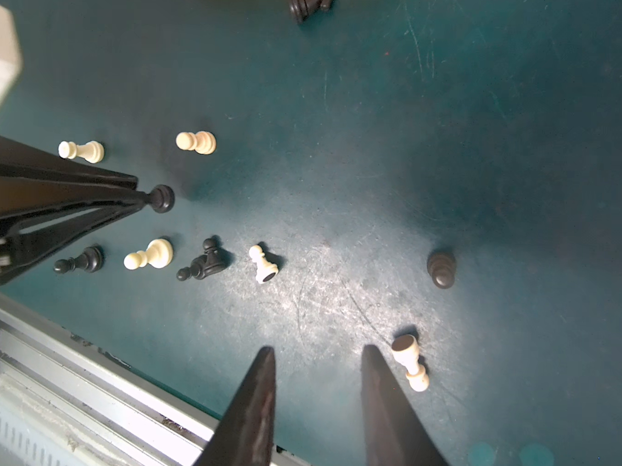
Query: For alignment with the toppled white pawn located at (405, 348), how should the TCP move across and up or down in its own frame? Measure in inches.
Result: It's 2.2 inches right and 2.8 inches down in the gripper's frame.
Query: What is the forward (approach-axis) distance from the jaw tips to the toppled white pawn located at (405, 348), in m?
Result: 0.063 metres ahead.
